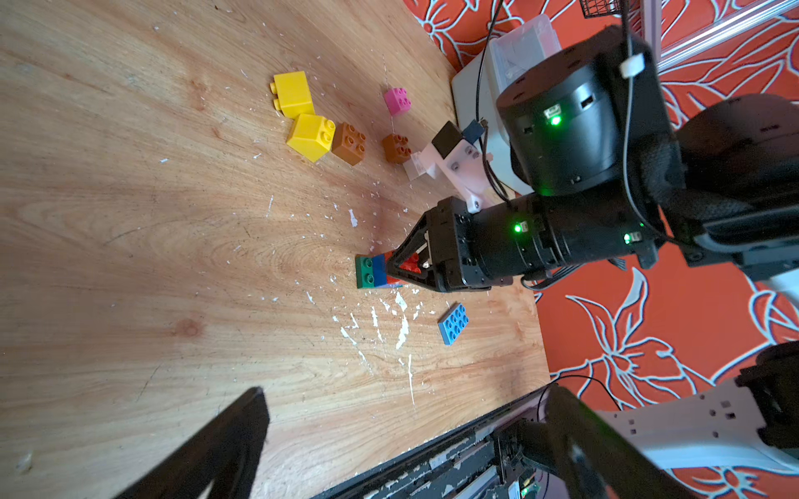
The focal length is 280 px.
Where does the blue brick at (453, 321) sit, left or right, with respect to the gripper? right
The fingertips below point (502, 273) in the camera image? yes
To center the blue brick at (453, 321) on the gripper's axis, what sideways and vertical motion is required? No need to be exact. right 7cm; down 19cm
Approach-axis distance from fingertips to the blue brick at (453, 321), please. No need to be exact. 25cm
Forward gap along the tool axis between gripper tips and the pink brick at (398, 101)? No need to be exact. 40cm
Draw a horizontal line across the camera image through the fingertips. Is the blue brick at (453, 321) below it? no
